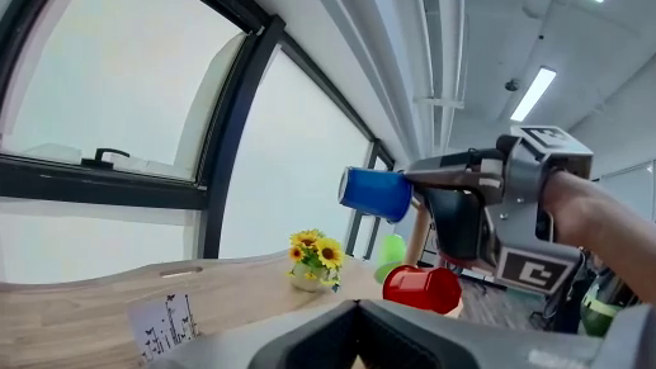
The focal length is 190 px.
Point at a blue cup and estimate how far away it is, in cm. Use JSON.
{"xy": [381, 194], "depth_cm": 22.3}
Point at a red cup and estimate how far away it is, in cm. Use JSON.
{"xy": [432, 289], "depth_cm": 18.1}
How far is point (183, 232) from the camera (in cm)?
65.9
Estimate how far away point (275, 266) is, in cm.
62.1
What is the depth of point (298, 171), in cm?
126.1
